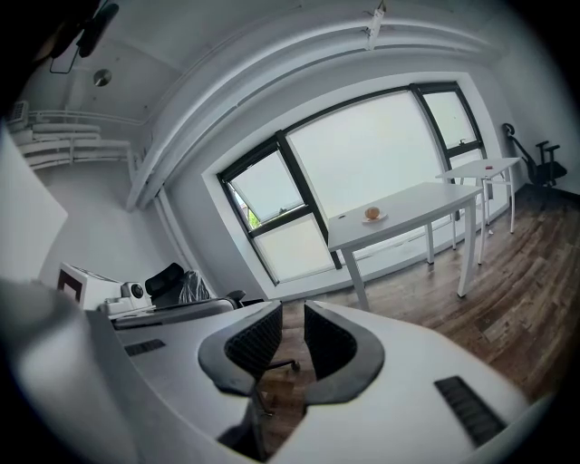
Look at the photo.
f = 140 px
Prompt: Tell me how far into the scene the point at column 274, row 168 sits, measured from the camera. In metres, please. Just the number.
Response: 1.54

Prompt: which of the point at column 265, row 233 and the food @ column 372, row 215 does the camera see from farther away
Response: point at column 265, row 233

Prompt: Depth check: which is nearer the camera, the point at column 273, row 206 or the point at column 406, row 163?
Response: point at column 406, row 163

